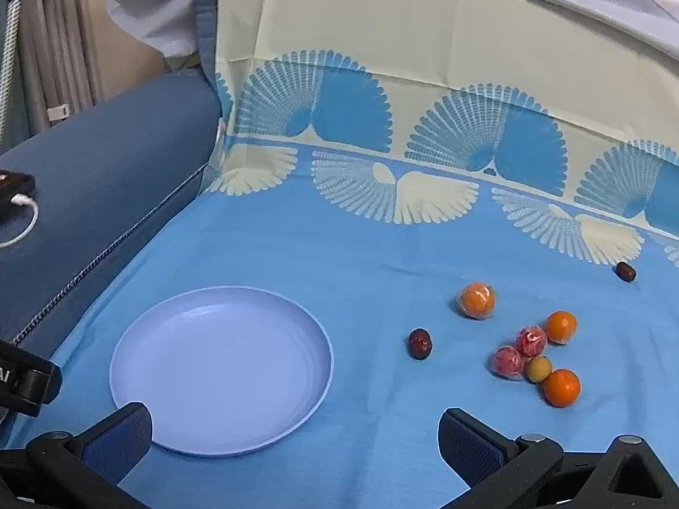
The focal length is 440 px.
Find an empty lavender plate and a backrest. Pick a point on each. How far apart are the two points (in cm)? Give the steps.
Empty lavender plate: at (140, 377), depth ≈ 39.9 cm
Backrest: at (417, 46), depth ≈ 58.9 cm
Gap across the image ≈ 58.1 cm
Depth gap = 58.9 - 39.9 = 19.0 cm
Straight-line distance = √(gap across the image² + depth gap²) = √(58.1² + 19.0²) = 61.1 cm
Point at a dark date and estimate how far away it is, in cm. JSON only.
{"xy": [420, 344], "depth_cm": 42.1}
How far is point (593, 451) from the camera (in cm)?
32.5
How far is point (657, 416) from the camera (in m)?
0.339
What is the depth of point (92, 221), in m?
0.459
